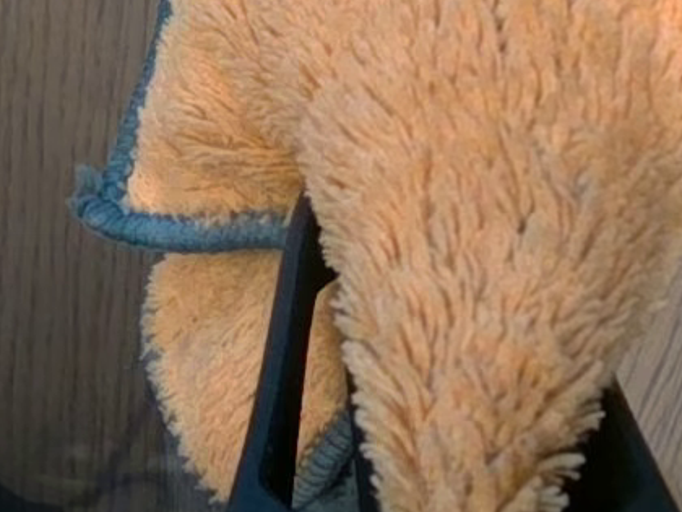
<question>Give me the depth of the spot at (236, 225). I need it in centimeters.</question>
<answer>13.8 cm</answer>
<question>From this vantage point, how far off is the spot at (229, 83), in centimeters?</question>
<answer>12.9 cm</answer>
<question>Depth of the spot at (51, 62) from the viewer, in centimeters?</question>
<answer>45.9 cm</answer>
